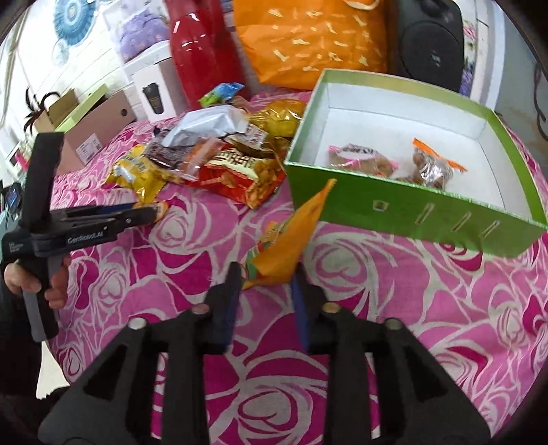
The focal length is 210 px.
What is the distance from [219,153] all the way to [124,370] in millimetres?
191

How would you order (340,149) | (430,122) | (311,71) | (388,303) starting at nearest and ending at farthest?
(388,303) < (340,149) < (430,122) < (311,71)

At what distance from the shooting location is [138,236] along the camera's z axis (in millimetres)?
214

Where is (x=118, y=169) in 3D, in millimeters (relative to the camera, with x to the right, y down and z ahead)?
(-207, -66, 243)

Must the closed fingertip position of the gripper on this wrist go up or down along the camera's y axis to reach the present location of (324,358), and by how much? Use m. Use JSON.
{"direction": "down", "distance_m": 0.059}

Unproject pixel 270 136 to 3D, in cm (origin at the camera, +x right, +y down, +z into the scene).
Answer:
(0.7, -8.7, 22.0)

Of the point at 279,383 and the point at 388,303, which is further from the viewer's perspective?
the point at 388,303

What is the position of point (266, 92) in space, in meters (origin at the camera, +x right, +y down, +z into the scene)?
(0.005, -0.257, 0.385)

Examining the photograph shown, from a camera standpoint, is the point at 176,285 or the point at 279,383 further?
the point at 176,285

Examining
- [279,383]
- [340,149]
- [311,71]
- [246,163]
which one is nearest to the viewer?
[279,383]

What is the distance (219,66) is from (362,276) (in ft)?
1.29

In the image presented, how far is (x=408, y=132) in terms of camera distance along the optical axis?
22.7 centimetres

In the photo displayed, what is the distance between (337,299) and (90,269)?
0.938 feet

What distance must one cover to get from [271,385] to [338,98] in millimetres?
349

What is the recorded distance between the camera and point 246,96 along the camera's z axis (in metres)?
0.39

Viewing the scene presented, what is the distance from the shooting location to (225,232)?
197mm

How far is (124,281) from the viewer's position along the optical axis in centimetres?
18.0

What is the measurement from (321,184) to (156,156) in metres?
0.19

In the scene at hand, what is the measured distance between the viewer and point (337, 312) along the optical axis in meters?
0.07

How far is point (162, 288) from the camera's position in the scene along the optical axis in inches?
6.72

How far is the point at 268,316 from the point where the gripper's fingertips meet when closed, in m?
0.04

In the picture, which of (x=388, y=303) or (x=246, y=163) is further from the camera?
(x=246, y=163)

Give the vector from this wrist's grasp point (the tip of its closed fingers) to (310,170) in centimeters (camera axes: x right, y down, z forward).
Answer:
(3.0, -6.7, 0.9)

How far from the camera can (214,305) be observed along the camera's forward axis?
0.08 m

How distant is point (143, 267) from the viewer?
18.7cm

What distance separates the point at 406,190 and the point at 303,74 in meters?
0.30

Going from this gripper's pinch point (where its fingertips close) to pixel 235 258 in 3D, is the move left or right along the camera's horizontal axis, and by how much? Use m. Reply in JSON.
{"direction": "left", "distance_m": 0.026}
